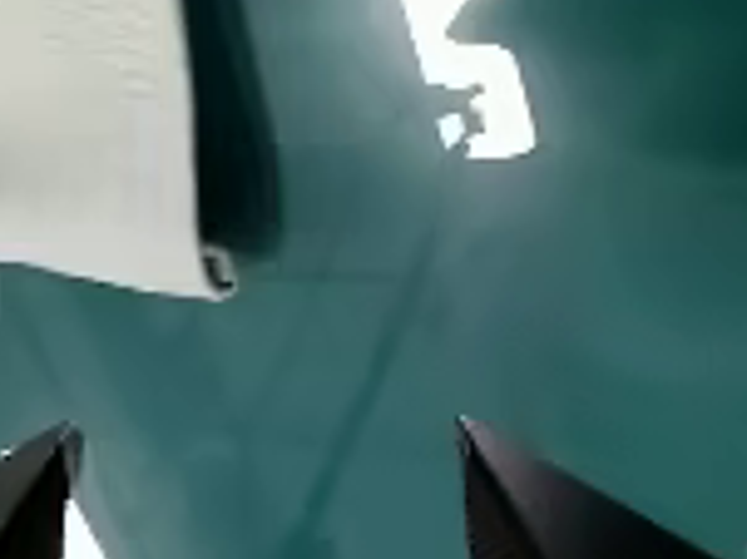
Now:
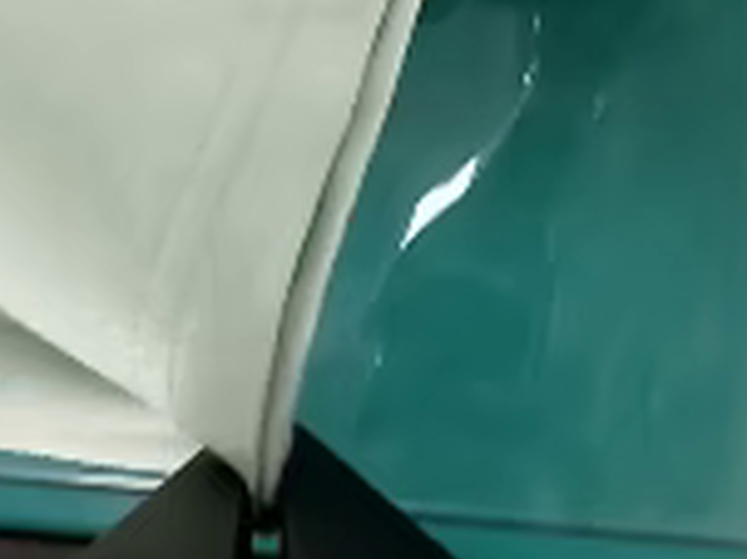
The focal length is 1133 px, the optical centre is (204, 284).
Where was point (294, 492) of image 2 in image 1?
on the gripper
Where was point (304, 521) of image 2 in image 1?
on the gripper
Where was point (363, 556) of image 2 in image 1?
on the gripper
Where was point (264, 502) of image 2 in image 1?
on the gripper
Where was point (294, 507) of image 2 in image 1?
on the gripper
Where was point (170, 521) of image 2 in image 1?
on the gripper
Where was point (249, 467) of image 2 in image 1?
on the gripper
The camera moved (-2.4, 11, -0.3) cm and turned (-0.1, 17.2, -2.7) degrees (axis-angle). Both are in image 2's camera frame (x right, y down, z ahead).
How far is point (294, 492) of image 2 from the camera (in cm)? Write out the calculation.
In image 1: it moves with the camera, so can't triangulate
Depth by eye ≈ 13.8 cm
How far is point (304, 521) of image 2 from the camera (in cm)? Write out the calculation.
In image 1: it moves with the camera, so can't triangulate
Depth by eye ≈ 13.0 cm
